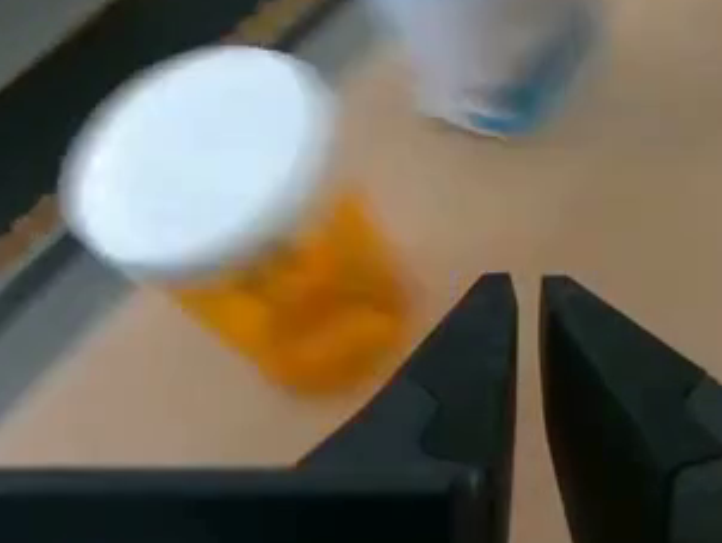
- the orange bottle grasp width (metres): 0.043
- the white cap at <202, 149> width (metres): 0.047
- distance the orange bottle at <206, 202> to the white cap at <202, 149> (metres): 0.011
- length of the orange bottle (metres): 0.076
